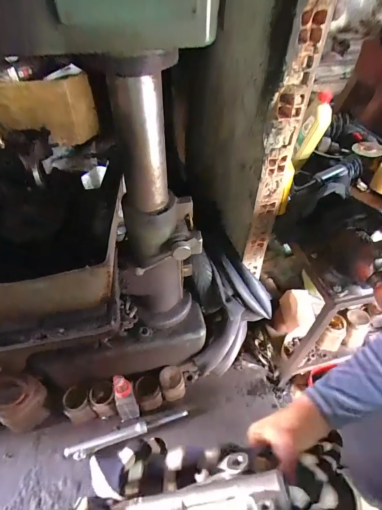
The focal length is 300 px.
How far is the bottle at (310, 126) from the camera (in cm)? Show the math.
Endpoints: (324, 90), (298, 170)
Physical span ~ 29.5 cm
Span in the image = sqrt((324 - 298)**2 + (170 - 90)**2) = 84 px
Depth = focal length * physical span / span in the image = 300 * 29.5 / 84 = 105.4 cm
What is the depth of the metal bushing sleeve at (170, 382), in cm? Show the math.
Endpoints: (172, 366), (172, 402)
Physical span ~ 14.6 cm
Span in the image = 402 - 366 = 36 px
Depth = focal length * physical span / span in the image = 300 * 14.6 / 36 = 121.7 cm
